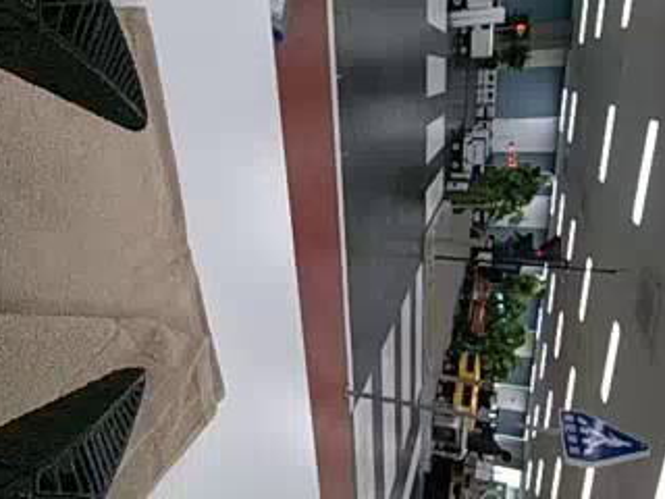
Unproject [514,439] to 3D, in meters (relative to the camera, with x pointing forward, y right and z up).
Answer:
(15.062, 6.080, -6.373)

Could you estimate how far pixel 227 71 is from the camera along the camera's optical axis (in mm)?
413

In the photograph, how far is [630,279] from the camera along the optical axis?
18.973 feet

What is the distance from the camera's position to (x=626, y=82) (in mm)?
6665

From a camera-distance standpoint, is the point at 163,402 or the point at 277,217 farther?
the point at 277,217

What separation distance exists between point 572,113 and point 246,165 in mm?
13154

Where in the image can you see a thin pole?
[408,404]

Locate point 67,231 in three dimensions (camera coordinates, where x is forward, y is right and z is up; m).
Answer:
(0.263, -0.157, 0.010)

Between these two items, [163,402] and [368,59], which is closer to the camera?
[163,402]

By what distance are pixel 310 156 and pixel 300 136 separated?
0.578ft

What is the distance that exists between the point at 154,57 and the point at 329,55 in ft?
9.123

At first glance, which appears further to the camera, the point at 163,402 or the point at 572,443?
the point at 572,443

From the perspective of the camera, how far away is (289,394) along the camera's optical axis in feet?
1.931

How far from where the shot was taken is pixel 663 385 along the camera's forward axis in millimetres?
4458

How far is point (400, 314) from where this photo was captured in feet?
17.839

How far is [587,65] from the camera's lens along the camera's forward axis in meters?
10.139

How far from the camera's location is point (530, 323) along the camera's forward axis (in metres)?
14.966

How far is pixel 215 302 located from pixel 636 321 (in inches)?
248.83
